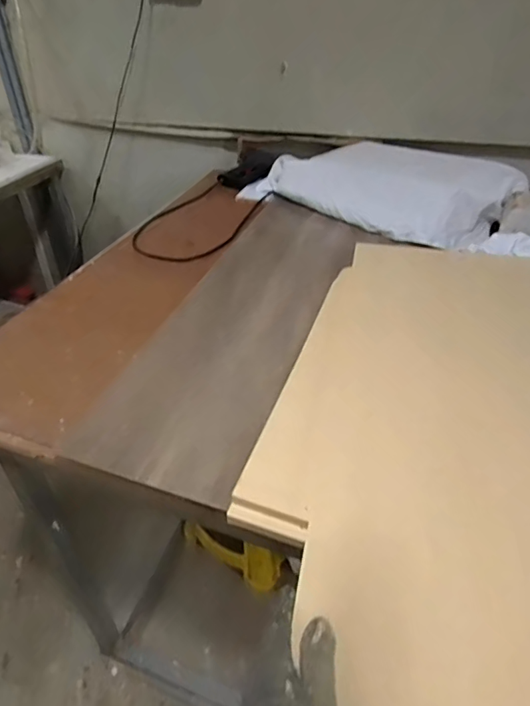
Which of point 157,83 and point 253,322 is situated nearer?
point 253,322

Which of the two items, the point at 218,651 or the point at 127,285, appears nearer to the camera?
the point at 127,285

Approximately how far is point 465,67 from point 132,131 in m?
1.022

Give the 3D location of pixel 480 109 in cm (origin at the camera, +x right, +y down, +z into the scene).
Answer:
(53.8, -61.3, 114.0)

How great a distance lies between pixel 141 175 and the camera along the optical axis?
1599 mm

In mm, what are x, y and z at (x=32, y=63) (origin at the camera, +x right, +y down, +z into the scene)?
(-782, -975, 1455)

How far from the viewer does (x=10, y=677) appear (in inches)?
45.65

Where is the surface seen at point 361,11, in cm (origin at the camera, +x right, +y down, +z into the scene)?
(25.0, -89.1, 115.0)

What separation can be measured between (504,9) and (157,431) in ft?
3.093

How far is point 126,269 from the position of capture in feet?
3.264

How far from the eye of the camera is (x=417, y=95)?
1251 millimetres

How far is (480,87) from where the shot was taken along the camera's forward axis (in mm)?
1059

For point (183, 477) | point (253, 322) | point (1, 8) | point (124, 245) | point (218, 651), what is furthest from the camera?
point (1, 8)

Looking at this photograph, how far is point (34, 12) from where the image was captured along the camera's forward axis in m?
1.350

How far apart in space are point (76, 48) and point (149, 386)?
1326 mm

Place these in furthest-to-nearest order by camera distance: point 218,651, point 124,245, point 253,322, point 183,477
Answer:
point 218,651
point 124,245
point 253,322
point 183,477

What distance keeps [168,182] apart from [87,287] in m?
0.854

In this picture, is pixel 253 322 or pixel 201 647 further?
pixel 201 647

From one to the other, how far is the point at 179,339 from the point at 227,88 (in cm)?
101.9

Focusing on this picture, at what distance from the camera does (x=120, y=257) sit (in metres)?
1.041

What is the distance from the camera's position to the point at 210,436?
0.643 meters

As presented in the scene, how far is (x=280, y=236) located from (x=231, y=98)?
2.273ft

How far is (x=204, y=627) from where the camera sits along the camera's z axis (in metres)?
1.203
